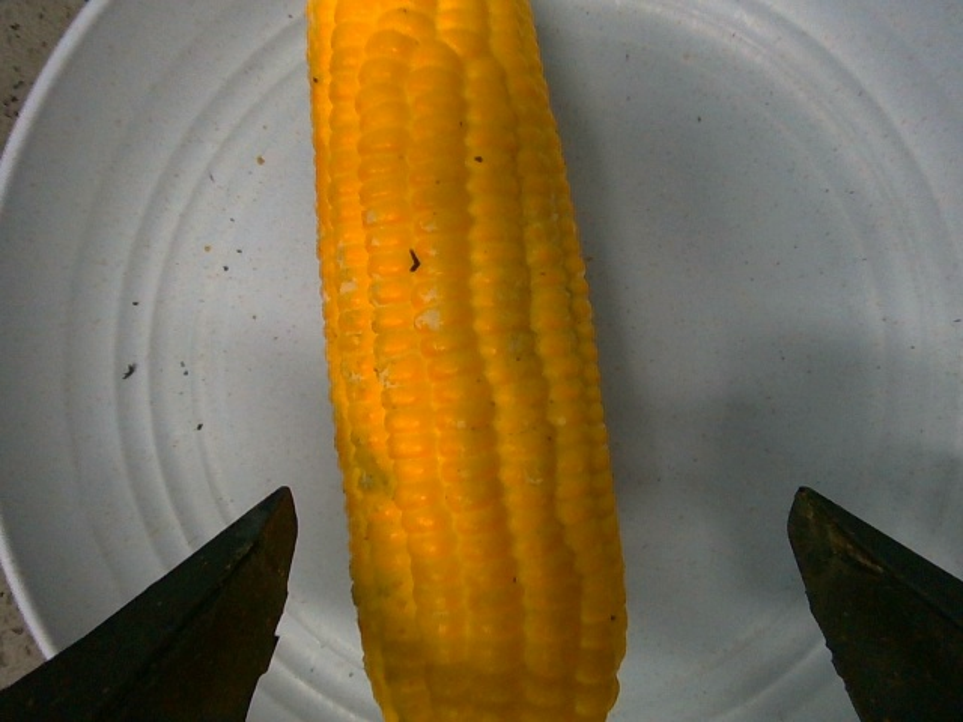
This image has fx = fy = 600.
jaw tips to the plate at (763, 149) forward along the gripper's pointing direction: 2.4 inches.
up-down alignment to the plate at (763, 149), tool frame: Up: 1.8 inches.
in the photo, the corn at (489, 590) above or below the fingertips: Below.
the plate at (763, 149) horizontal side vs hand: Right.
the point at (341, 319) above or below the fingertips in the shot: Above.
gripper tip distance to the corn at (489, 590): 0.7 inches.
